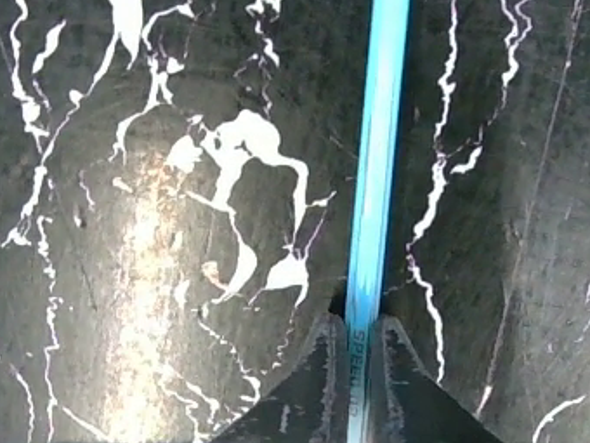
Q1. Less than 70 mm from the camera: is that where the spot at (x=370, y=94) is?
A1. No

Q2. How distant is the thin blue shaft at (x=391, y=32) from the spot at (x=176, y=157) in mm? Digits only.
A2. 53

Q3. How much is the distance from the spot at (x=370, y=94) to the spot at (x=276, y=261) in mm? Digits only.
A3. 42

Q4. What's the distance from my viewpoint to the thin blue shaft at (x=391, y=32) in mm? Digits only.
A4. 135

